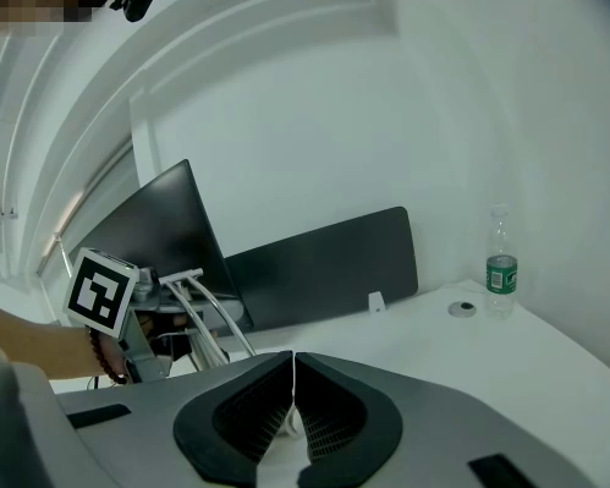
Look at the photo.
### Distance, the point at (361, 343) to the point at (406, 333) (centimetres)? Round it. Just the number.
10

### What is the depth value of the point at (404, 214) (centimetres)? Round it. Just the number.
42

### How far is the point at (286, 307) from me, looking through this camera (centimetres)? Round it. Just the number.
48

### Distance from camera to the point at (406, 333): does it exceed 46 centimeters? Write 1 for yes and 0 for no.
0

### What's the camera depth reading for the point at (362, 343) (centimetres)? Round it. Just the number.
36

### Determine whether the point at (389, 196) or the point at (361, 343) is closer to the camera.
point at (361, 343)

